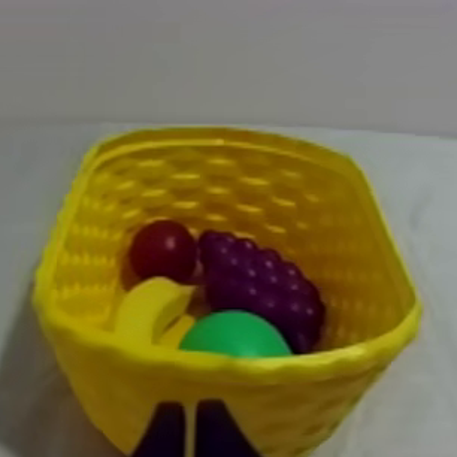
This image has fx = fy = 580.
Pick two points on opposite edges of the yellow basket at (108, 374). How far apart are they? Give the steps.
Real span ~ 19.0 cm
Edges: (34, 274), (420, 319)
Span in pixels = sqrt((420 - 34)**2 + (319 - 274)**2) = 389 px
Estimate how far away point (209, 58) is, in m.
0.655
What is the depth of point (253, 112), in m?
0.690
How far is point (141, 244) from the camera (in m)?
0.423
